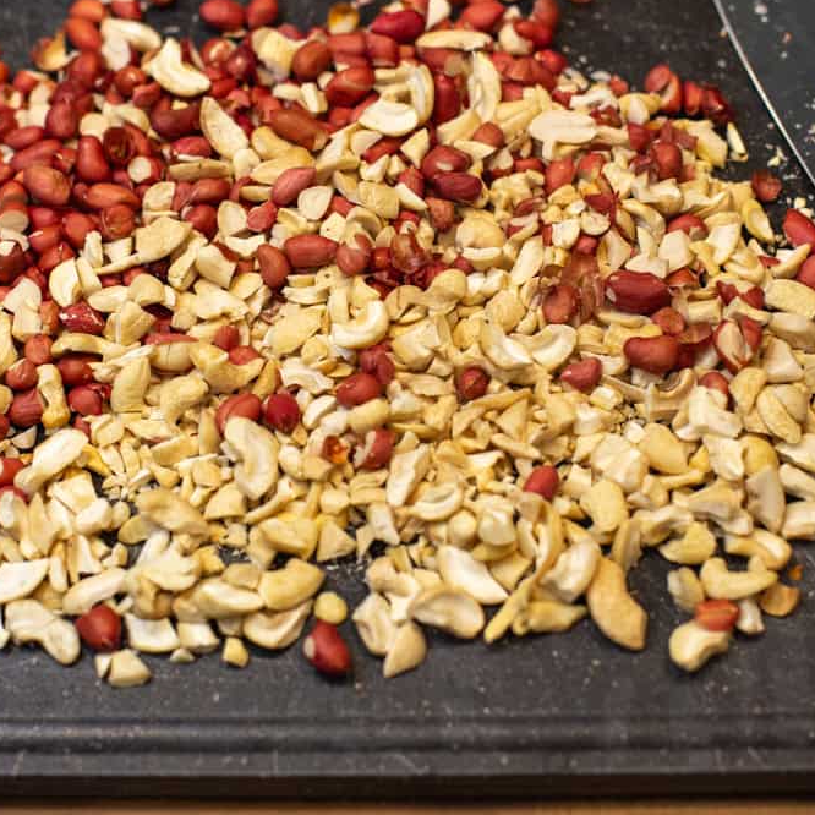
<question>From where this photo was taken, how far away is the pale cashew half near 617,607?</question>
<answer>0.497 meters</answer>
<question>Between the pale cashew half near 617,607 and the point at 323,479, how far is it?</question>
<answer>0.078 meters</answer>
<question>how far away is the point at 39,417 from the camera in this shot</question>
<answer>0.531 meters</answer>
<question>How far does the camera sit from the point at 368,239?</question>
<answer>0.540 meters</answer>
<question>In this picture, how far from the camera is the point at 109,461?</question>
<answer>0.522 meters</answer>
